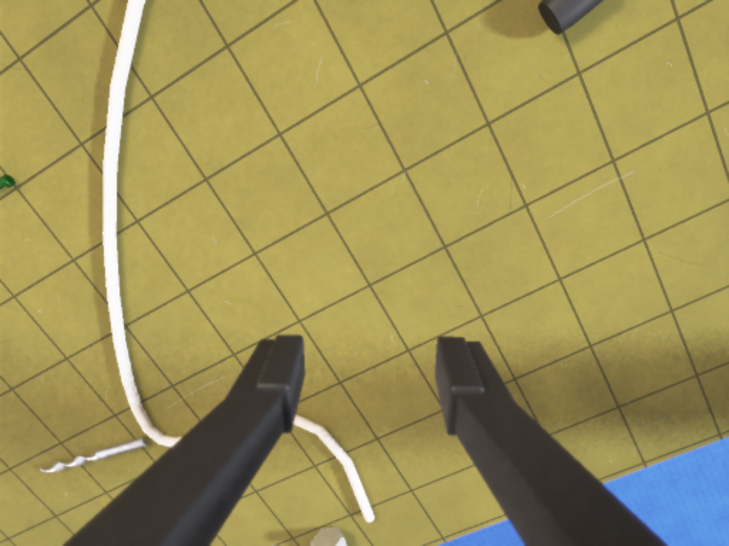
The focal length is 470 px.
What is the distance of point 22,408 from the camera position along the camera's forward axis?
10.83 inches

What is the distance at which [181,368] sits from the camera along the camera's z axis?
261 millimetres

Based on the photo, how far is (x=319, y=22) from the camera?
201mm

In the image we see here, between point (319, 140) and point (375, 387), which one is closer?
point (319, 140)

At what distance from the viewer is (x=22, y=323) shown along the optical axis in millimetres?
256

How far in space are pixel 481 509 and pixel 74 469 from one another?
0.251 metres

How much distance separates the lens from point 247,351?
0.256 m

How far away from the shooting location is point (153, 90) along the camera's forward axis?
213mm

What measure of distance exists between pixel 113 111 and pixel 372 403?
195 millimetres

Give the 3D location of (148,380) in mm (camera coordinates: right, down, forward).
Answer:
(-122, 61, 265)

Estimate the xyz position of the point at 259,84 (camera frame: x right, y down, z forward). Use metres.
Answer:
(-0.047, -0.085, 0.210)

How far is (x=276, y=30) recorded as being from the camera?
20.3 centimetres

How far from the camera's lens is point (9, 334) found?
0.259 meters

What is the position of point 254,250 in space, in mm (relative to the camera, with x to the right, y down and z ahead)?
(-56, -11, 236)

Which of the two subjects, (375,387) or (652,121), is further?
(375,387)

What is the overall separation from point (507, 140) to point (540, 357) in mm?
115

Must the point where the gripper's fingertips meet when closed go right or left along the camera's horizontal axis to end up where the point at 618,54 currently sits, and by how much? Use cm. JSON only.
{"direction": "right", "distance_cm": 10.7}

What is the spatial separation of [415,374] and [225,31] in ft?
0.625

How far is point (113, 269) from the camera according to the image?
238 millimetres

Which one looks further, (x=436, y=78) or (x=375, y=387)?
(x=375, y=387)

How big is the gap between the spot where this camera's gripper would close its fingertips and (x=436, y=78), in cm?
13.9

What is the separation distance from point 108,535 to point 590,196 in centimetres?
22.2

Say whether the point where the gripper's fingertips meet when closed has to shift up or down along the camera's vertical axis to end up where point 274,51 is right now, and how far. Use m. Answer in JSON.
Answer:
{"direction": "up", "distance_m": 0.119}

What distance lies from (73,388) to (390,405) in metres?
0.182

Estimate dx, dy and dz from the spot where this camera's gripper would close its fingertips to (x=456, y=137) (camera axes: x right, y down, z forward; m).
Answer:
(0.041, -0.084, 0.091)
